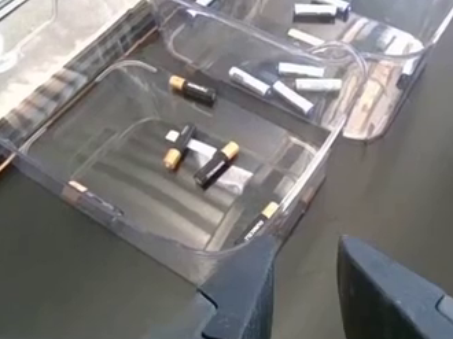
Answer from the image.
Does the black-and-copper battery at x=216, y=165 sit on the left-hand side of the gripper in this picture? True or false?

True.

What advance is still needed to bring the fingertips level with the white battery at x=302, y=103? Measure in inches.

11.3

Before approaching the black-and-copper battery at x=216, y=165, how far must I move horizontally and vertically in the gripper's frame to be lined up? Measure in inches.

2.0 left, 2.1 down

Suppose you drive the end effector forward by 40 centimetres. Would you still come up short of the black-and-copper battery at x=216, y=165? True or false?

False.

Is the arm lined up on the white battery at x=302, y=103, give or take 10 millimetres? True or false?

False.

